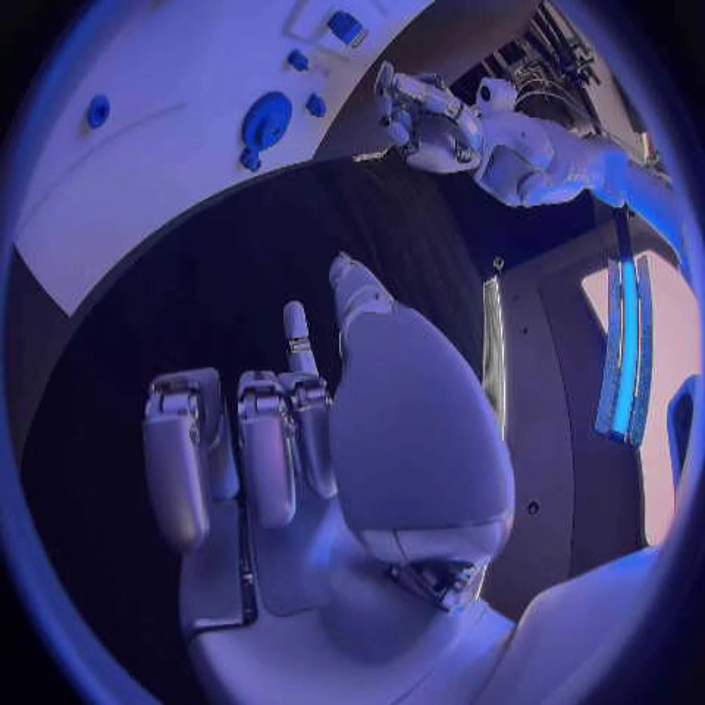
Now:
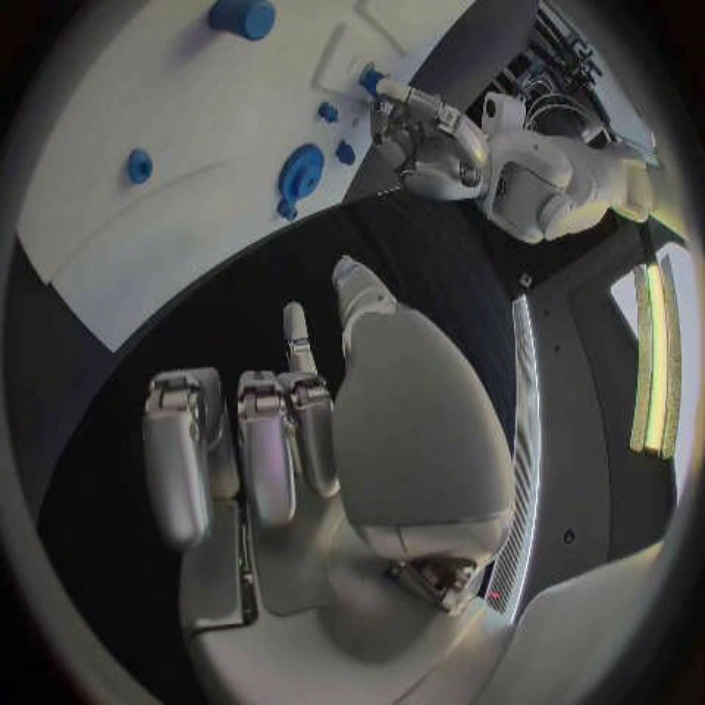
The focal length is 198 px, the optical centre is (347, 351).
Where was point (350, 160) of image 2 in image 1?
[320, 114]
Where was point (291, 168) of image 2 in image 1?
[256, 116]
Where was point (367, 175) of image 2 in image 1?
[340, 133]
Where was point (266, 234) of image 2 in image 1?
[229, 186]
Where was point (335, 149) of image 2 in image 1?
[305, 100]
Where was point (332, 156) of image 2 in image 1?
[301, 107]
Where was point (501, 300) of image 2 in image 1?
[473, 279]
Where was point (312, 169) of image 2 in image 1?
[278, 119]
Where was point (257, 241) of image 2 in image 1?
[219, 193]
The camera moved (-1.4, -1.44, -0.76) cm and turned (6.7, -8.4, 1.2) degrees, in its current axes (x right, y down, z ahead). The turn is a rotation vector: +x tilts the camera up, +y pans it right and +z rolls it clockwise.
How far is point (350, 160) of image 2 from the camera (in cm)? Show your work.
Match in image 1: (320, 114)
Lens distortion: too large to triangulate
Estimated depth ≈ 21.2 cm
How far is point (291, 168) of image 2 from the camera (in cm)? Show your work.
Match in image 1: (256, 116)
Lens distortion: too large to triangulate
Estimated depth ≈ 16.4 cm
